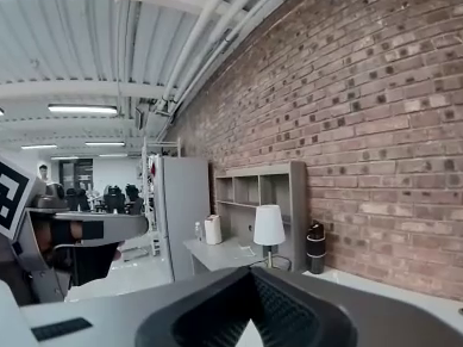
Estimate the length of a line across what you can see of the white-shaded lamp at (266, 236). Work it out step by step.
Actual span ≈ 14.7 cm
Endpoints: (254, 236), (285, 236)
Apparent span = 285 - 254 = 31 px
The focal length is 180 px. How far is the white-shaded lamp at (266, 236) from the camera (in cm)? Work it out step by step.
Distance from the camera = focal length · actual span / apparent span = 180 · 14.7 / 31 = 85.4 cm
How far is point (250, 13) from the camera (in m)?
1.067
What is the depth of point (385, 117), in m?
0.622
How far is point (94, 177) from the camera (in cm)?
408.6
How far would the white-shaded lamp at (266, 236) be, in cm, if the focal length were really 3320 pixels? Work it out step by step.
Distance from the camera = focal length · actual span / apparent span = 3320 · 14.7 / 31 = 1574.3 cm
